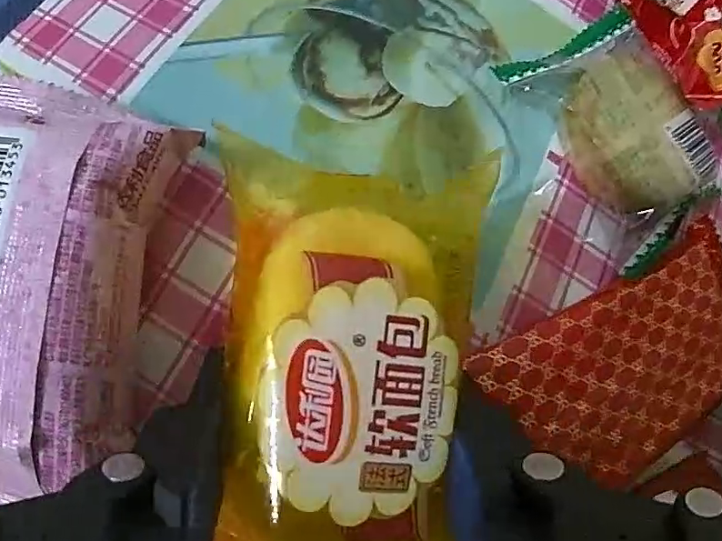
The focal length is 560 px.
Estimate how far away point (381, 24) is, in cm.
17.1
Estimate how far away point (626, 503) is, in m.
0.070
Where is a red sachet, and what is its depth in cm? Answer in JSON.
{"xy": [608, 381], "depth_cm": 13.6}
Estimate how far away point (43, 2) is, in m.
0.157
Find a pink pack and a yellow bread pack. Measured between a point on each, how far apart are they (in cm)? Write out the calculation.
Pink pack: at (63, 175), depth ≈ 10.6 cm
Yellow bread pack: at (355, 270), depth ≈ 9.5 cm
Difference in the image plane ≈ 6.2 cm
Depth difference = 10.6 - 9.5 = 1.1 cm
Straight-line distance = √(difference in the image plane² + depth difference²) = √(6.2² + 1.1²) = 6.3 cm
